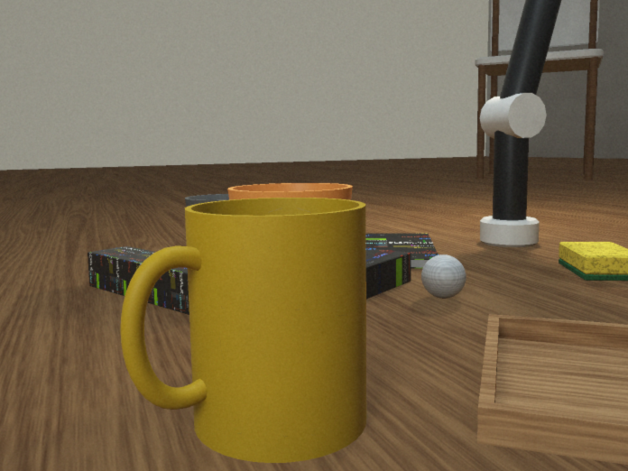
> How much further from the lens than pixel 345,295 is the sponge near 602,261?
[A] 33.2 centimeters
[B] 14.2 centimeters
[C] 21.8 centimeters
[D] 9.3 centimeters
A
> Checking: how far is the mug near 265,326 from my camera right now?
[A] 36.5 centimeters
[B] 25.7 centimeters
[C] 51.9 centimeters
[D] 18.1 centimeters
B
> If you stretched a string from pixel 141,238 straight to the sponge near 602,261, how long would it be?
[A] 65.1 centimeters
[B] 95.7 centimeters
A
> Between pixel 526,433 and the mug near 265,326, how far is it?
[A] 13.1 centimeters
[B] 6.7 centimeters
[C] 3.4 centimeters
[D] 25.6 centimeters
A
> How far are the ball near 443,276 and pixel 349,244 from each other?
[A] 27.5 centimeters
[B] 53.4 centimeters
A
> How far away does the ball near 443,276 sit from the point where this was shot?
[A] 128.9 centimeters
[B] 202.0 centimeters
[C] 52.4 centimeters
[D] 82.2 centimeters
C
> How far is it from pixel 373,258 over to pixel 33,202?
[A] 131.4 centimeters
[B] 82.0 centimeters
A
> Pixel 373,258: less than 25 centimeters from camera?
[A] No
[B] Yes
A
